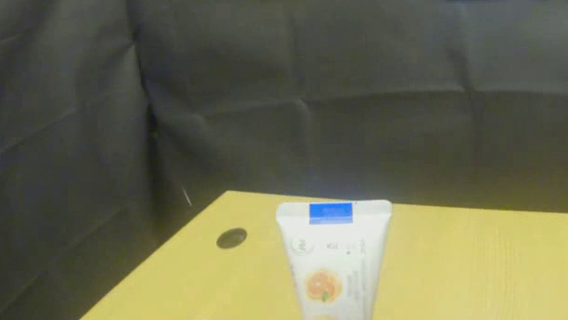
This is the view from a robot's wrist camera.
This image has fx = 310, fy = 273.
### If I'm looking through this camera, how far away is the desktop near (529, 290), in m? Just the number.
0.208

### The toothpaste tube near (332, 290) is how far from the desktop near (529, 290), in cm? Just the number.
28.6

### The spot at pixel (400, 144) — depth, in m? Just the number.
0.483

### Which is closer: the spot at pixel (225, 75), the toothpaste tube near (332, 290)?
toothpaste tube near (332, 290)

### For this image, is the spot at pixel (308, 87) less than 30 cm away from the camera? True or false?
False

